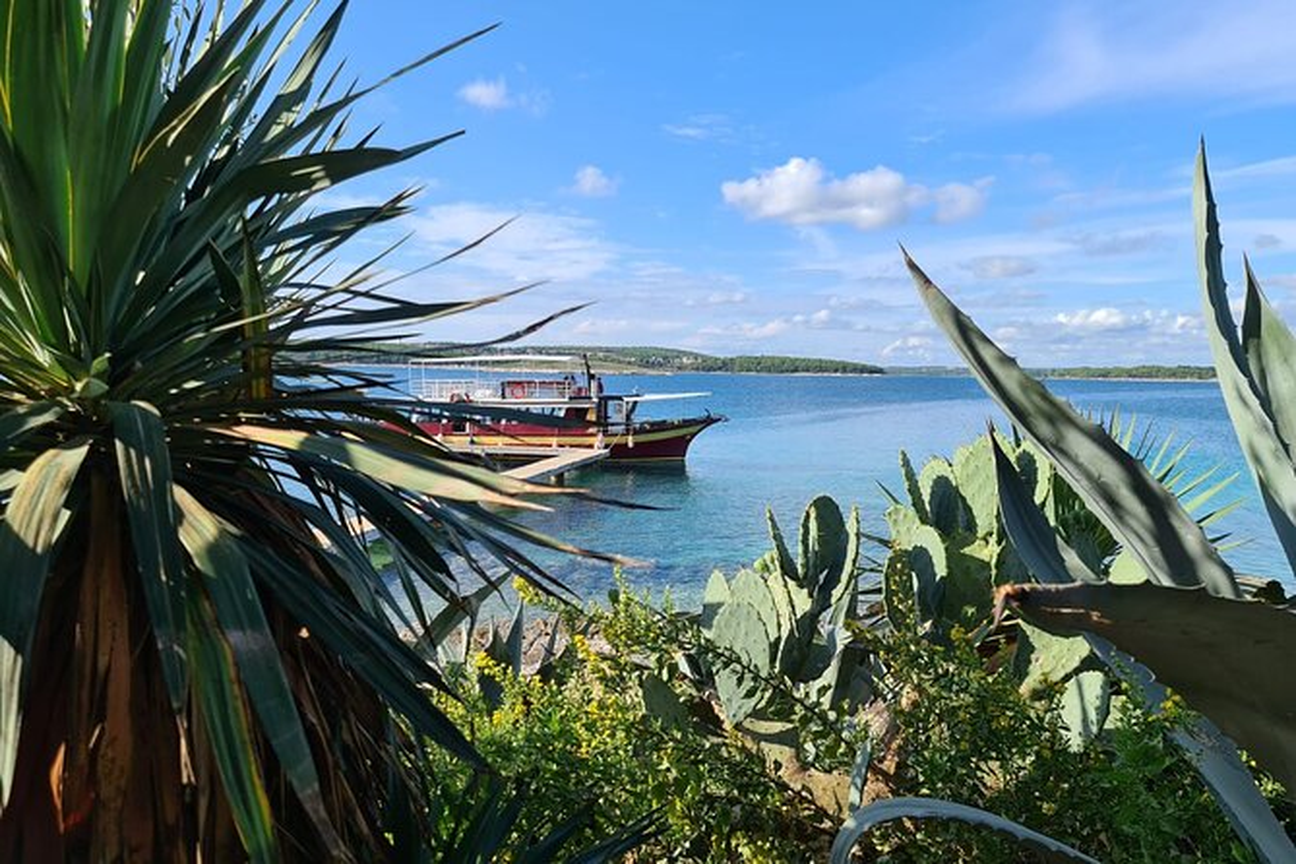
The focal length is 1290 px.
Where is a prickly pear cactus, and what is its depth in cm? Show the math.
Position in the image: (789, 618)
Endpoints: (742, 721), (837, 508)
Span in pixels = sqrt((837 - 742)^2 + (721 - 508)^2) = 233 px
True span ≈ 85.0 cm
Depth = focal length * true span / span in pixels = 1290 * 85.0 / 233 = 470.6 cm
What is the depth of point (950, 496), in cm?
525.0
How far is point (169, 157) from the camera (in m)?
3.806
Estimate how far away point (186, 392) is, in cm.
393.7
